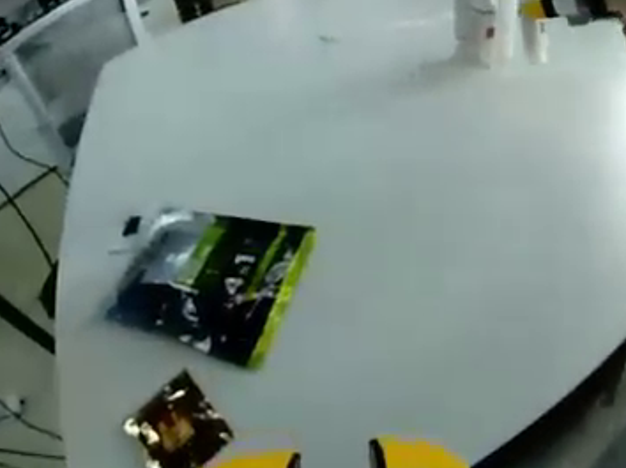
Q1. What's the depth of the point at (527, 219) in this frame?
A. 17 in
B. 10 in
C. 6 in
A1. B. 10 in

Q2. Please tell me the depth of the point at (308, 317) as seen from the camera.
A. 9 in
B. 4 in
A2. A. 9 in

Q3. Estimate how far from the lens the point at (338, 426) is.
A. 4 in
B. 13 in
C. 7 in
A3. C. 7 in

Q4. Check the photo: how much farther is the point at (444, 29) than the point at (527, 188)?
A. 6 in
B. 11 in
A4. B. 11 in

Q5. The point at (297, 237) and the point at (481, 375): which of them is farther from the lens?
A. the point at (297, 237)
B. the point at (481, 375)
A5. A. the point at (297, 237)

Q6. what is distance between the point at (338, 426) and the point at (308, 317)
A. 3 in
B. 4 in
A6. A. 3 in

